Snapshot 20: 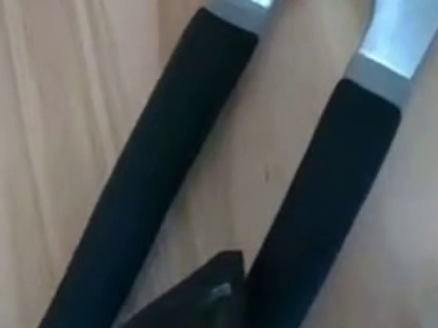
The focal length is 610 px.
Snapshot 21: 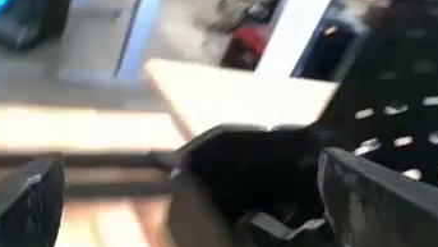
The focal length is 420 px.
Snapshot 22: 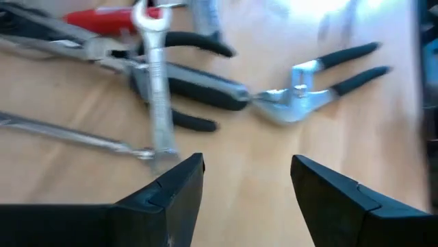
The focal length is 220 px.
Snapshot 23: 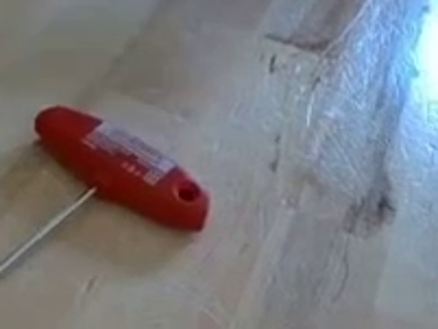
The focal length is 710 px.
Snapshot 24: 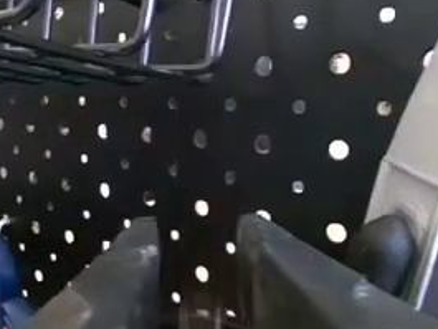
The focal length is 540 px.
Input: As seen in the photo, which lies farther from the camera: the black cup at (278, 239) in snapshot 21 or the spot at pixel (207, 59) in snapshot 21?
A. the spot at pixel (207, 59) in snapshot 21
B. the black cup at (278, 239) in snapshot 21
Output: A.
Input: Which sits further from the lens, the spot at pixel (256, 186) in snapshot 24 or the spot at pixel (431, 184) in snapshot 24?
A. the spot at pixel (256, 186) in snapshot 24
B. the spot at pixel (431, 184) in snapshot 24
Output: A.
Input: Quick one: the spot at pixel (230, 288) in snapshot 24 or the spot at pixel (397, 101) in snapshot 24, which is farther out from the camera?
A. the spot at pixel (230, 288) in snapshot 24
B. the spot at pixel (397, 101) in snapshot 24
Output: A.
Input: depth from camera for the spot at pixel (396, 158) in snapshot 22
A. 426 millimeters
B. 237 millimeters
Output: B.
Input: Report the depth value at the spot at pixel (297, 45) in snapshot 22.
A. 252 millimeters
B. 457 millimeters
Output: A.
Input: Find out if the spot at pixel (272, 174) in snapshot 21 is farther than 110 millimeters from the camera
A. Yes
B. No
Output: A.
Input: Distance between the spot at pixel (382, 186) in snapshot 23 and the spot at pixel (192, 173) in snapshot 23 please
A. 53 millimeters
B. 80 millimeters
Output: B.
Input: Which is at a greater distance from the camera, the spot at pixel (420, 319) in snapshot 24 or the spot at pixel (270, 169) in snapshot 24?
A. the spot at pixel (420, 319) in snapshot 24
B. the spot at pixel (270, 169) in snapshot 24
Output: B.
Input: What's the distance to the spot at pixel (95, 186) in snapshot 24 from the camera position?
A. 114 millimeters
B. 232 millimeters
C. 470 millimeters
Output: B.
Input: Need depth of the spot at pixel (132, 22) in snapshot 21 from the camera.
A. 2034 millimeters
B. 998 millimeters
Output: A.
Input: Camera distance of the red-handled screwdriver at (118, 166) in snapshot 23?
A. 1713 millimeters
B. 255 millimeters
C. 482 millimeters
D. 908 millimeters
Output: B.
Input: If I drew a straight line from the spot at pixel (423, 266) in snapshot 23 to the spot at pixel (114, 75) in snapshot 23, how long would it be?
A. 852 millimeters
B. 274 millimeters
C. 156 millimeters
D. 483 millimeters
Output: C.
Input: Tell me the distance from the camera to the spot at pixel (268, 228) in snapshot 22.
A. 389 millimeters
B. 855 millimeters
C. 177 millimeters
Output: C.
